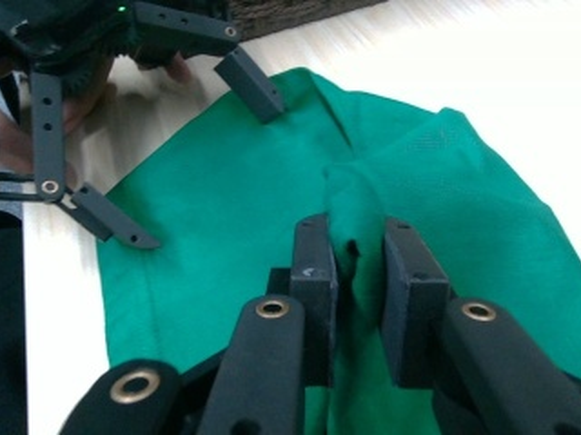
Measure how far pixel (478,87) and pixel (485,78) are from each other. Use meters.
0.010 m.
How far is pixel (456,98) from where the picture was taken in meters?
0.226 m.
Which object, pixel (478,87) or pixel (229,287), has more distance to the camera?
Pixel (478,87).
Camera distance of pixel (456,147) in meters?
0.179 m.
Pick the nearer of pixel (84,390) and pixel (485,78).
Pixel (84,390).
In three-dimensional space, how far apart are pixel (229,287) and pixel (206,95) in meters?
0.129 m.
